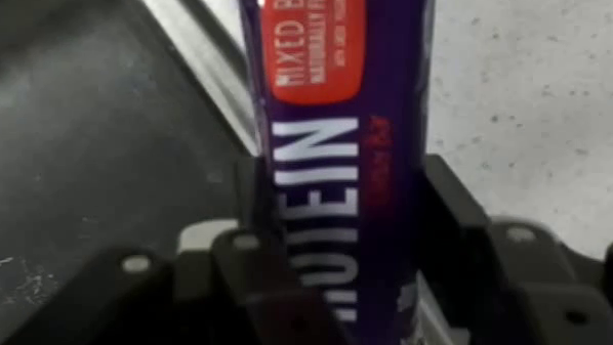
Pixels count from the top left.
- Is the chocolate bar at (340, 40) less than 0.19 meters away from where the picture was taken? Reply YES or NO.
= YES
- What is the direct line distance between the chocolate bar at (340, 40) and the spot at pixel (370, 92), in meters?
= 0.012
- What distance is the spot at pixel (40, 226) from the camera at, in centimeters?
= 44.0
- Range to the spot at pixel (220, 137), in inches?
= 16.9
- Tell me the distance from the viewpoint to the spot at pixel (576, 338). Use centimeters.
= 9.9
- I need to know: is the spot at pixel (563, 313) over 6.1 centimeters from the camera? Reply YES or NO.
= YES
